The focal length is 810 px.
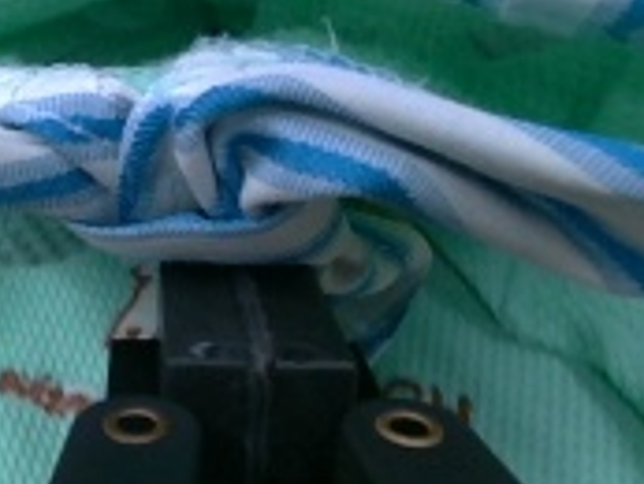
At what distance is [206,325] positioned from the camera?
0.078 metres

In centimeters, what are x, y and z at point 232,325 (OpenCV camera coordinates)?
(-0.9, 0.8, 7.9)

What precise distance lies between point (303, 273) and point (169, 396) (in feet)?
0.078

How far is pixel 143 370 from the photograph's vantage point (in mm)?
81

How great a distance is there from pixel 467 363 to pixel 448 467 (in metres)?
0.081

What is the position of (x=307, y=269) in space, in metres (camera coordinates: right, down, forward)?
(-0.002, 0.003, 0.093)

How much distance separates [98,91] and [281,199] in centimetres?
2.0

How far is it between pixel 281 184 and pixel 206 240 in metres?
0.014

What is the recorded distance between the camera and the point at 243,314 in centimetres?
8.1

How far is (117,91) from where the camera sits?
0.074 metres

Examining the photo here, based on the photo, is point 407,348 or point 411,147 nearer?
point 411,147

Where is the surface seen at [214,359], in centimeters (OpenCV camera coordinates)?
(-1.0, 1.1, 7.3)

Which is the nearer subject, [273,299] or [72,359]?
[273,299]

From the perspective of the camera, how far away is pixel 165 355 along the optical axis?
73 mm

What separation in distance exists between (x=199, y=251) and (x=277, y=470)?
0.026 metres

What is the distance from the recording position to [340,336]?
7.9cm

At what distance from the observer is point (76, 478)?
0.059m

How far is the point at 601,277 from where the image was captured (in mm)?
82

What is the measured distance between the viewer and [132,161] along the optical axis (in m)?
0.075
